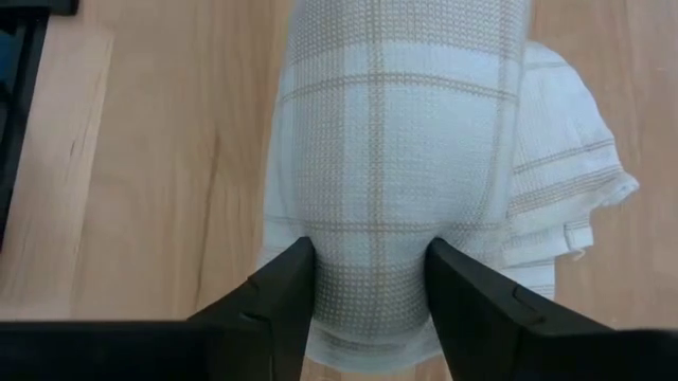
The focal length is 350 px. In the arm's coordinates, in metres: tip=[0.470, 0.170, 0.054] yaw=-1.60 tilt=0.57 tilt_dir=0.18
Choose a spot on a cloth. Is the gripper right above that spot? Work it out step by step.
Cloth: at (406, 164)
Going straight down, the gripper lands at: (374, 250)
Gap right in the picture ≈ 0.009 m
Gap up in the picture ≈ 0.022 m
Picture right, in the arm's axes = (cos(yaw), sin(yaw)) = (cos(-1.60), sin(-1.60)) = (-0.029, -1.000)
Picture up, in the arm's axes = (-sin(yaw), cos(yaw)) = (1.000, -0.029)
Move = gap right · picture right + gap up · picture up = 0.009 · (-0.029, -1.000) + 0.022 · (1.000, -0.029) = (0.022, -0.010) m
Goal = tip + move = (0.470, 0.170) + (0.022, -0.010) = (0.492, 0.160) m
Distance to move = √(0.022² + (-0.010)²) = 0.024 m
Lined up (within 0.02 m)? 0.024 ≥ 0.02, so no
